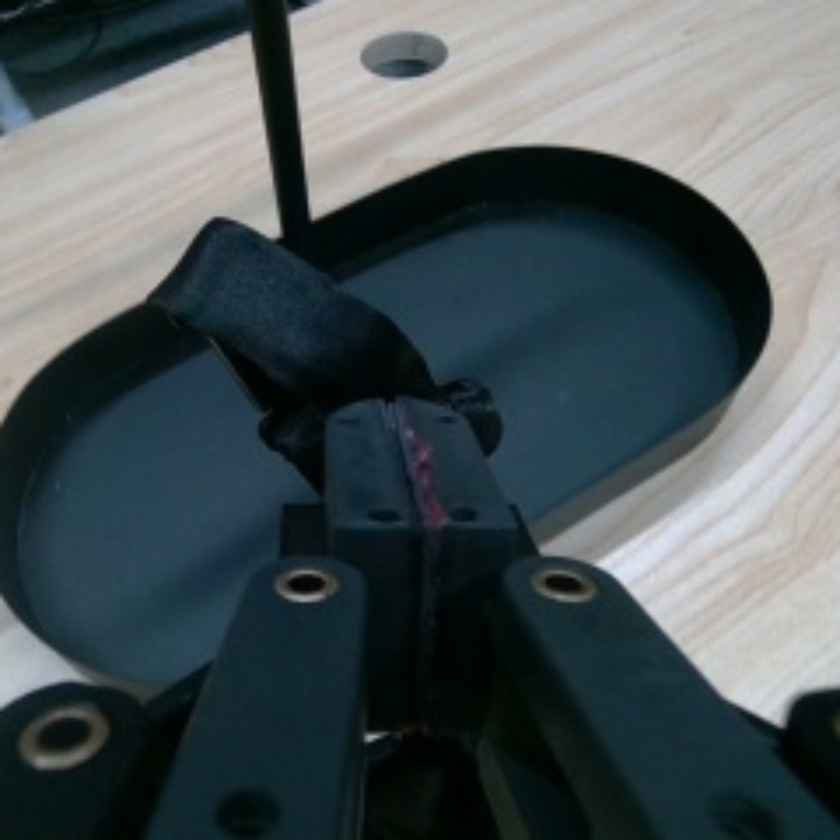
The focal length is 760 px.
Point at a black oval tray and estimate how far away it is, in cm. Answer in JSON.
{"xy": [568, 281], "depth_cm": 31.9}
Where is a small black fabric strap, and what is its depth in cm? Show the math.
Pixel: (316, 355)
Edge pixels: (268, 442), (369, 308)
Size in pixels = √((369 − 268)² + (442 − 308)²) = 168 px
True size ≈ 2.9 cm
Depth = focal length × true size / size in pixels = 760 × 2.9 / 168 = 13.1 cm
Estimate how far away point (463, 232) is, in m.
0.341
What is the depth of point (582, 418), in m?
0.281
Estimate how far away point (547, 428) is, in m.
0.280
